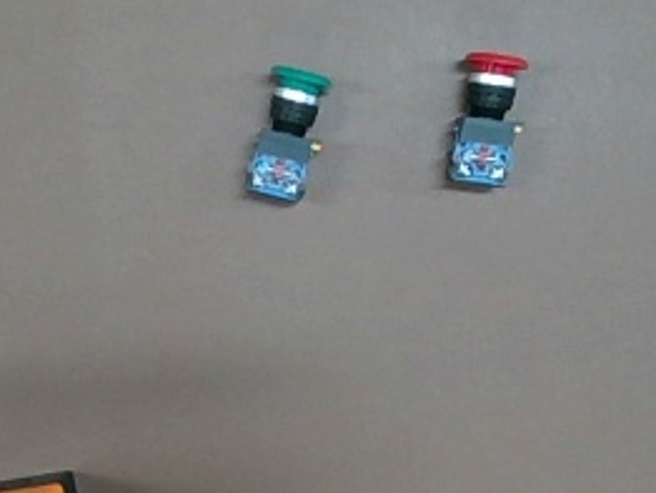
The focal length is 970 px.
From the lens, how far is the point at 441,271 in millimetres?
633

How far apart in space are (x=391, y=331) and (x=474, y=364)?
2.31 inches

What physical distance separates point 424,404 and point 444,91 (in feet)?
0.658

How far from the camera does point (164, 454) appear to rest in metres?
0.634

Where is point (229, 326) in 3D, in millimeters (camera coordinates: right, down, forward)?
(-65, 53, 631)

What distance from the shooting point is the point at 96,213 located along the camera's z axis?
24.58 inches

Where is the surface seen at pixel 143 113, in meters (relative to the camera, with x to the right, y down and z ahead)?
(-0.116, -0.082, 0.622)

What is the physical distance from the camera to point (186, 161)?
24.58 inches

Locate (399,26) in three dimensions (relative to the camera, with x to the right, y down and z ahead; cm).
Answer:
(4.3, -13.5, 62.5)

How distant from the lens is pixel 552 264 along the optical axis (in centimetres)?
63.5

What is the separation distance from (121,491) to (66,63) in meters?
0.280

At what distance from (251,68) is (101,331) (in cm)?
19.3

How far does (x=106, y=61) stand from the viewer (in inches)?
24.39

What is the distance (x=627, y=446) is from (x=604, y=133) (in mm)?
205

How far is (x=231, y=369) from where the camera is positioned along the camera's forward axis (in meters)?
0.632

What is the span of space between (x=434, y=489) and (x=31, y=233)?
31.4 centimetres

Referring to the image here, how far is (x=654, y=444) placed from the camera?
0.643m

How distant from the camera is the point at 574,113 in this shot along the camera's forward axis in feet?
2.069
